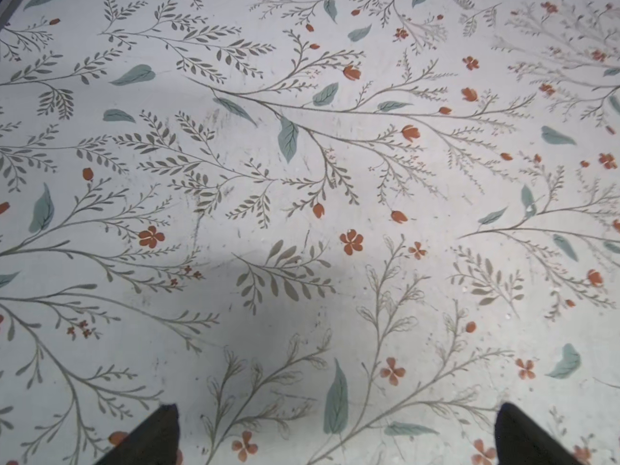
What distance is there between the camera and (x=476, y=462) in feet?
0.535

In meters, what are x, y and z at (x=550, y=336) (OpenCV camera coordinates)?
(0.155, 0.062, 0.192)

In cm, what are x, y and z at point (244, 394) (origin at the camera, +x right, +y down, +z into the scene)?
(-3.5, 8.2, 17.5)

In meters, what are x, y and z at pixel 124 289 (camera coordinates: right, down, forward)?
(-0.108, 0.032, 0.197)

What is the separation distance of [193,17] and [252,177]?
0.169 metres

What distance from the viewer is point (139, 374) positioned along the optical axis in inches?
7.02

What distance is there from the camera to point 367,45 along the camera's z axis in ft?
0.968

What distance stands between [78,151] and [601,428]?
371 millimetres

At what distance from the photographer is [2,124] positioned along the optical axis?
0.242 m

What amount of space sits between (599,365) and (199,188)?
0.924 feet

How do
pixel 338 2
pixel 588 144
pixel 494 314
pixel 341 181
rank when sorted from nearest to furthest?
pixel 494 314
pixel 341 181
pixel 588 144
pixel 338 2

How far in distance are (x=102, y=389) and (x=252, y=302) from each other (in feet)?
0.281

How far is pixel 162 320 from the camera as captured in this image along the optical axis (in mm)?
190

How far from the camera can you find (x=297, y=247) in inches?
8.31

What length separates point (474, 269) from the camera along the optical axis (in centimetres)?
20.9

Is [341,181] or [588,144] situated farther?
[588,144]

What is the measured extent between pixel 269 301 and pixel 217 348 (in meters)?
0.038

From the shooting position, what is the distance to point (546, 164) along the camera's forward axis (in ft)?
0.815

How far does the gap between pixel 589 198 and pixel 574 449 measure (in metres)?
0.173

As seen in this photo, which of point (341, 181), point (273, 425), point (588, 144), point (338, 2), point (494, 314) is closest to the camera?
point (273, 425)

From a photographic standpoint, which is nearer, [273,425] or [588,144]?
[273,425]

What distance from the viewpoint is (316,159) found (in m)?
0.241

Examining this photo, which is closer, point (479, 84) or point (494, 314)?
point (494, 314)
